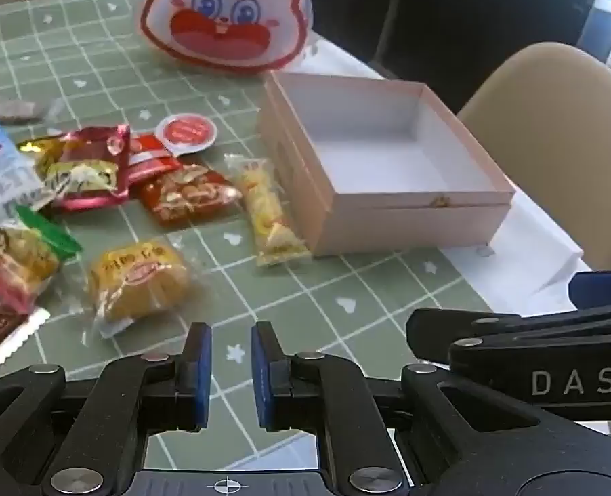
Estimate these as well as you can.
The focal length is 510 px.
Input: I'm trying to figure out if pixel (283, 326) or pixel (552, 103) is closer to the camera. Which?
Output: pixel (283, 326)
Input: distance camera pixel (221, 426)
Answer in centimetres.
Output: 30.5 centimetres
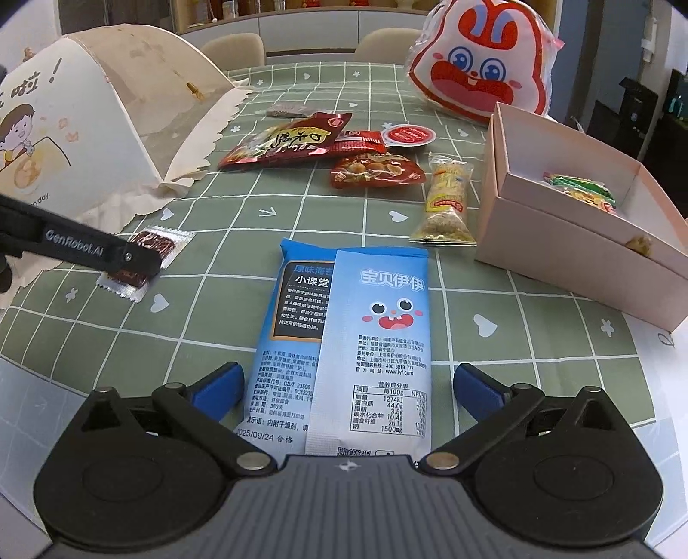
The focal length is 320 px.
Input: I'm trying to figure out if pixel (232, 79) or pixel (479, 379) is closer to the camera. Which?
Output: pixel (479, 379)
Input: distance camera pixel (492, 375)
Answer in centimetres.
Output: 15.2 centimetres
